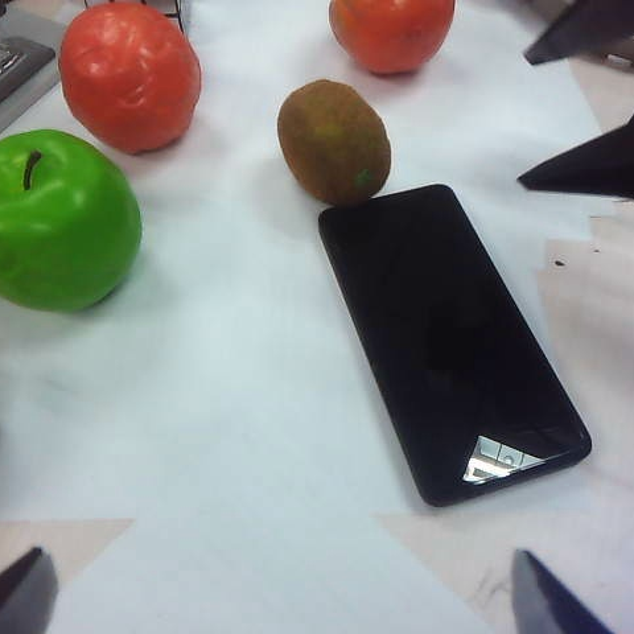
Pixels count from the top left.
Which would survive longer if the image were gradually cropped from the right: the fruit @ x=42, y=221 or the kiwi @ x=333, y=138?
A: the kiwi
B: the fruit
B
Viewed from the camera, which direction does the fruit @ x=42, y=221 move if it trades places with the kiwi @ x=333, y=138: left or right?
A: right
B: left
A
